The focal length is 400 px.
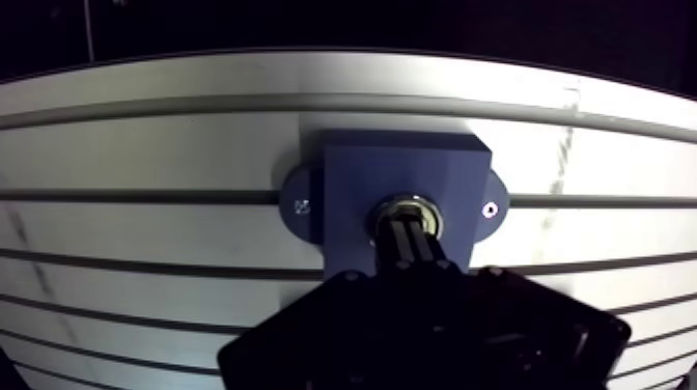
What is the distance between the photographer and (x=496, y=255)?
0.22 meters

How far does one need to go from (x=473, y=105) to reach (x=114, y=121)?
184mm

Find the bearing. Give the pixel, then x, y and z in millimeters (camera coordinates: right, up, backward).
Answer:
(408,202), at (33, -2, -175)

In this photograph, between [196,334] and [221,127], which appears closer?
[221,127]

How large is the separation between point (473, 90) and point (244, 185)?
0.404 feet

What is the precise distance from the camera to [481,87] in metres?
0.18

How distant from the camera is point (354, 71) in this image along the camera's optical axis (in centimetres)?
17.4

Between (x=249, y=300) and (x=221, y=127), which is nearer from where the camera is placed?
(x=221, y=127)

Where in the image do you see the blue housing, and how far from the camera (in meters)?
(358, 185), 0.175 meters

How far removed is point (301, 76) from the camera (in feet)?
0.57

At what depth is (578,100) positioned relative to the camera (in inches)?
6.97

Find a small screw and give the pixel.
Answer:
(489, 209)

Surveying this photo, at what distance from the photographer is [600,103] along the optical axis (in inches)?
6.97

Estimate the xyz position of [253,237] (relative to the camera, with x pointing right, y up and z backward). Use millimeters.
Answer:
(-44, -21, -215)

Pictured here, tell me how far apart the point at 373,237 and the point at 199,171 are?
0.09 m

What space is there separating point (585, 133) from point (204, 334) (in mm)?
271

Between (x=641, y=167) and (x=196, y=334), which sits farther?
(x=196, y=334)

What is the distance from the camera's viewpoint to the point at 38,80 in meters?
0.17

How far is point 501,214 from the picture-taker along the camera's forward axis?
7.68 inches

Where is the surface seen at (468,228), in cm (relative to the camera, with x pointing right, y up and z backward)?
(6.5, -1.4, -18.4)
